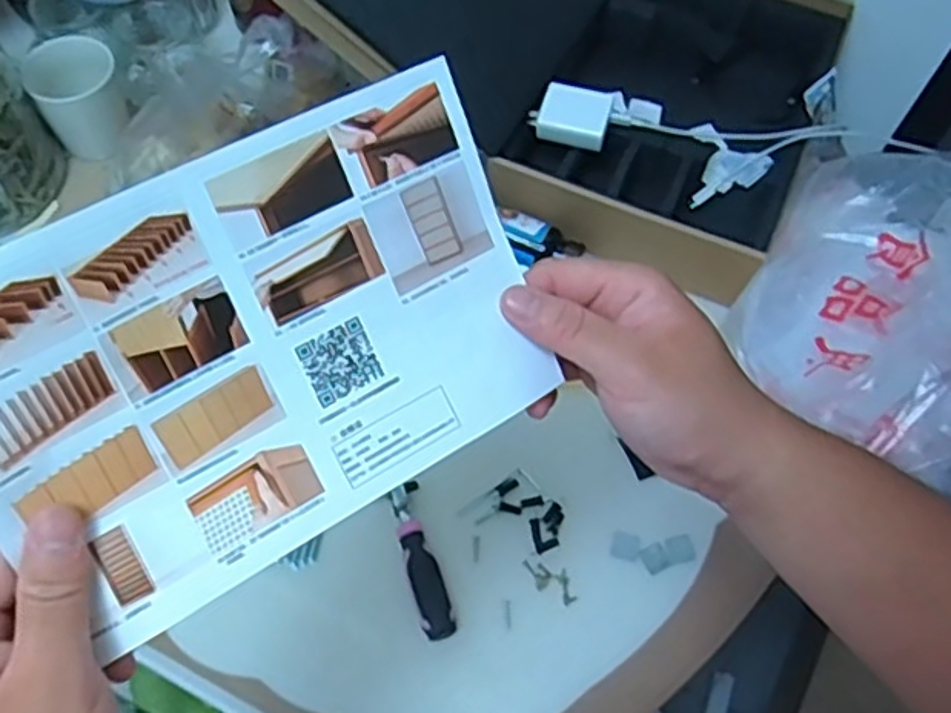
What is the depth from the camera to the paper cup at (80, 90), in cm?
82.8
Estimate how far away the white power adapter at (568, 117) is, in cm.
78.8
